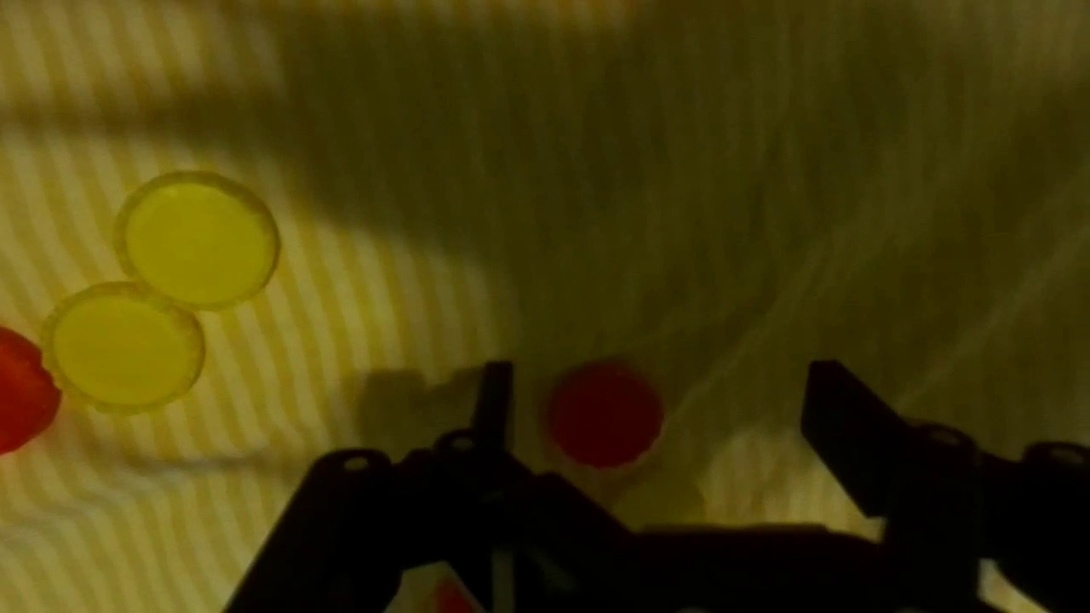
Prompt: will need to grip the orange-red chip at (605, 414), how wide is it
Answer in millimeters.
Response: Approx. 34 millimeters

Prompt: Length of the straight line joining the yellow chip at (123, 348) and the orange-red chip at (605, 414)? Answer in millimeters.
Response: Approx. 119 millimeters

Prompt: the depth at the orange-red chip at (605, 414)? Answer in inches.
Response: Approx. 6.8 inches

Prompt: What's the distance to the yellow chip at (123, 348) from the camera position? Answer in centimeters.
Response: Approx. 14.5 centimeters

